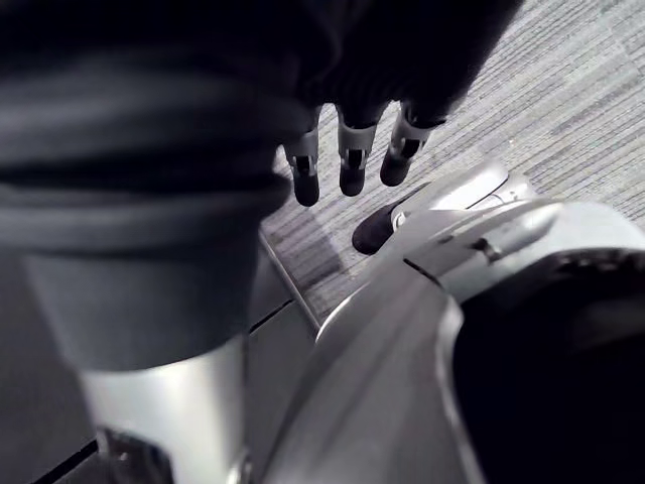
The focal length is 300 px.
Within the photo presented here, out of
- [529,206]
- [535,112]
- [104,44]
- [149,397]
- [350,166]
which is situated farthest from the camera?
[535,112]

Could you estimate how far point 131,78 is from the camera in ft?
0.12

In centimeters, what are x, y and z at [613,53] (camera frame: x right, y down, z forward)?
(45.7, -30.5, 44.6)

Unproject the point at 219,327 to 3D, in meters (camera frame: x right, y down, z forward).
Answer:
(-0.020, 0.015, 0.063)

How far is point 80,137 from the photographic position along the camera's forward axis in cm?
3.6

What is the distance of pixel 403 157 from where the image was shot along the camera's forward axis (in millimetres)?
174

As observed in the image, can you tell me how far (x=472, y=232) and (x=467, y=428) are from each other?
5.2 cm

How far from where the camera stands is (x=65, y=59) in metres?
0.03

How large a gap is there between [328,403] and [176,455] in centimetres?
3.4

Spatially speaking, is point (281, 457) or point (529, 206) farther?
point (529, 206)

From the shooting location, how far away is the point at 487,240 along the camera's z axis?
3.69 inches

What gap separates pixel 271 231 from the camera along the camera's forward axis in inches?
27.35

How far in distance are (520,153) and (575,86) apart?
12.2cm

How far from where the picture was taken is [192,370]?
61 mm

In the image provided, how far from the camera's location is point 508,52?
1.618ft

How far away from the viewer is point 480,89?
0.52m

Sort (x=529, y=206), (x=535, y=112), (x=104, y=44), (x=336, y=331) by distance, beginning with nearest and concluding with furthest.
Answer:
(x=104, y=44), (x=336, y=331), (x=529, y=206), (x=535, y=112)

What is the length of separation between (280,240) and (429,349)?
634 millimetres

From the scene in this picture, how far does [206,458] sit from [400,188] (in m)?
0.58

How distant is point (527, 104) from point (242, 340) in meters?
0.62

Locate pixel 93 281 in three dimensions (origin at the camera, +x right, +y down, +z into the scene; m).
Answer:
(-0.036, 0.005, 0.050)

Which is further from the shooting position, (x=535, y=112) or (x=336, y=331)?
(x=535, y=112)
